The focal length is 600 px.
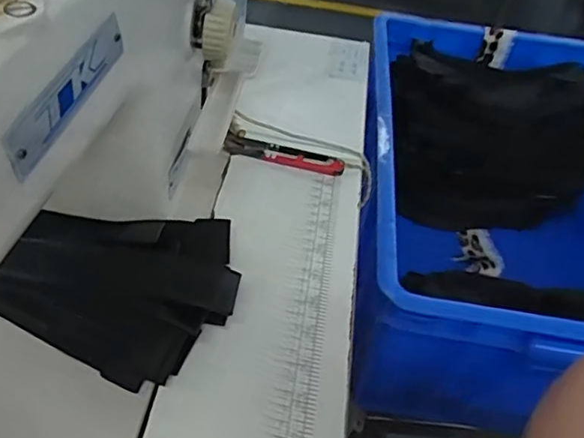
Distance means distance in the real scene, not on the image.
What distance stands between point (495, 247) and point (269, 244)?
0.50 meters

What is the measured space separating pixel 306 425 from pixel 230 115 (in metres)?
0.27

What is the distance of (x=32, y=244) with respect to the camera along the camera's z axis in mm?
390

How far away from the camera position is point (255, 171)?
504 mm

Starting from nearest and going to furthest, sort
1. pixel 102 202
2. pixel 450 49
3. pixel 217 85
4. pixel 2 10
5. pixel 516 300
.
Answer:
1. pixel 2 10
2. pixel 102 202
3. pixel 217 85
4. pixel 516 300
5. pixel 450 49

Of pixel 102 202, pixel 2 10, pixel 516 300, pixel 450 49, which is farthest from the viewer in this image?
pixel 450 49

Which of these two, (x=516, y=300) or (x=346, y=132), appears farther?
(x=516, y=300)

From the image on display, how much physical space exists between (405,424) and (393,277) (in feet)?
0.76

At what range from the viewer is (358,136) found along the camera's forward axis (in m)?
0.65

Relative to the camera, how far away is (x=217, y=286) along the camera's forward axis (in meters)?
0.37

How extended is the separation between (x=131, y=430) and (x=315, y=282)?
163 millimetres

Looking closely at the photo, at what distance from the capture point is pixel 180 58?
411 millimetres

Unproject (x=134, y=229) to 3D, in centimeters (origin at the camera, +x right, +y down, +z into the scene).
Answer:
(-10.8, 0.7, 40.2)

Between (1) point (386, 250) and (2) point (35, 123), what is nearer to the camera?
(2) point (35, 123)

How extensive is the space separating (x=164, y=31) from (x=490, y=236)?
61.9cm

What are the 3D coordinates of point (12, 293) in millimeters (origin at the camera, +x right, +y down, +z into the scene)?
(-181, 48, 375)

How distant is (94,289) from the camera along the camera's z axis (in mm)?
370

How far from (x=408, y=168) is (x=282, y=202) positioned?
0.38 m

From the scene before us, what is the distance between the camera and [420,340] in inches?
20.66

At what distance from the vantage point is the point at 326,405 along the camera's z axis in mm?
357

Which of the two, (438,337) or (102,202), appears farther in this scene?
(438,337)

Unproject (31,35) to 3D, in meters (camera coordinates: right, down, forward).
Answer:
(-0.097, -0.068, 0.216)

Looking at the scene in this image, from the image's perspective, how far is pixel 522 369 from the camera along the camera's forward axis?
0.54 m
